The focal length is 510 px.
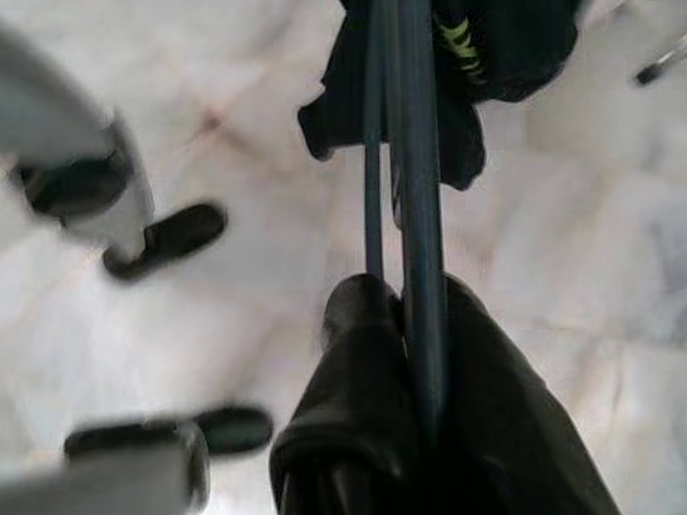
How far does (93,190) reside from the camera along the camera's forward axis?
0.40 meters

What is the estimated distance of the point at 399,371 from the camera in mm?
64

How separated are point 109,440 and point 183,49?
671 mm

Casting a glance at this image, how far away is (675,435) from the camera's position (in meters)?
0.68

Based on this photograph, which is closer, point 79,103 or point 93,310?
point 79,103

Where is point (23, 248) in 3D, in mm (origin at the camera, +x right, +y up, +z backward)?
(-467, 13, -723)

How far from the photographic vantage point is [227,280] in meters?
0.71

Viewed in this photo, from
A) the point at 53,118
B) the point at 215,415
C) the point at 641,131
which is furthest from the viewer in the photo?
the point at 641,131

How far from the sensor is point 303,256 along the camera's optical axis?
2.372 feet

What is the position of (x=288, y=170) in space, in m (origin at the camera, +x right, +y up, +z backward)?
(-0.084, 0.131, -0.758)

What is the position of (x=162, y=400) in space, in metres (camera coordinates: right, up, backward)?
(-0.247, -0.195, -0.674)

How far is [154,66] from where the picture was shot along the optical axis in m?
0.81

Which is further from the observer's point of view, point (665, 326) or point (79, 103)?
point (665, 326)

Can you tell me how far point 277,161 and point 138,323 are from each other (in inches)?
12.17

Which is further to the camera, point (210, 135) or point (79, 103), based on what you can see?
point (210, 135)

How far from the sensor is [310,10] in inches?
33.27

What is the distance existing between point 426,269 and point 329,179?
710 mm

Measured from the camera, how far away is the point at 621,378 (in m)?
0.70

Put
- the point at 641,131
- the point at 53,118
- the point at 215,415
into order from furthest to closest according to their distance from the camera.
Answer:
the point at 641,131 > the point at 215,415 > the point at 53,118

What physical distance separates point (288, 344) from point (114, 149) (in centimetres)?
37.2

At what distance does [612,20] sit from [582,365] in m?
0.60

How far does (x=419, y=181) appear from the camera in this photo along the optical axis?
0.213ft

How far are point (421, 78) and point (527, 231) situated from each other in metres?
0.74
